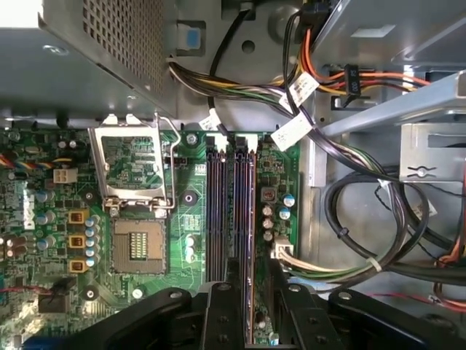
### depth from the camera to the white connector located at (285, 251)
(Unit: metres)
Looking through the camera, the white connector located at (285, 251) is about 0.192 m away.

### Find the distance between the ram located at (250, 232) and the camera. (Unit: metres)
Seen from the camera, the ram located at (250, 232) lies at a depth of 0.201 m.

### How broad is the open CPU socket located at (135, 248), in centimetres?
To grasp the open CPU socket located at (135, 248), the gripper must open about 3.8 cm.

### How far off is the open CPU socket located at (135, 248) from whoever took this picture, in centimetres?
The distance from the camera to the open CPU socket located at (135, 248) is 21.6 cm.

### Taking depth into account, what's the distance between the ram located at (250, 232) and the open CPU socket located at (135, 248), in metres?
The direct distance between the ram located at (250, 232) and the open CPU socket located at (135, 248) works out to 0.088 m.

